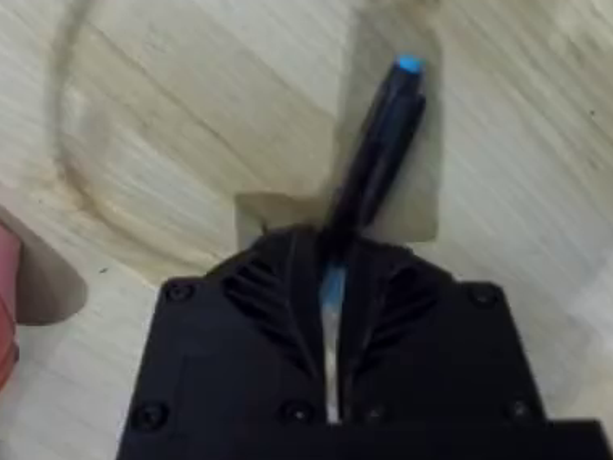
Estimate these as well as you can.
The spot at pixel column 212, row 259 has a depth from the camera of 21.4 centimeters.
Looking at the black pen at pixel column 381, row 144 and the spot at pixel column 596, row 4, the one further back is the black pen at pixel column 381, row 144.
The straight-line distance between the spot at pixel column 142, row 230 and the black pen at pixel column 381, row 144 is 8.8 centimeters.
